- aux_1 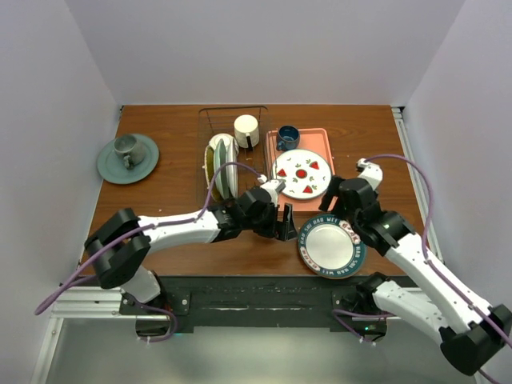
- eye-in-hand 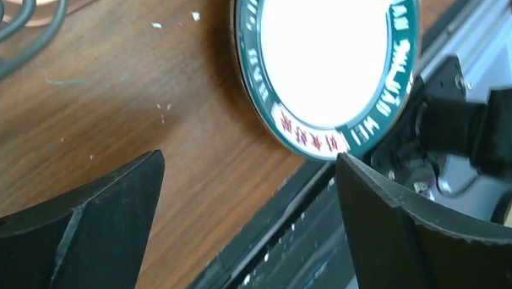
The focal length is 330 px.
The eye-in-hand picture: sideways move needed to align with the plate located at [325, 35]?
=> 5.5 cm to the right
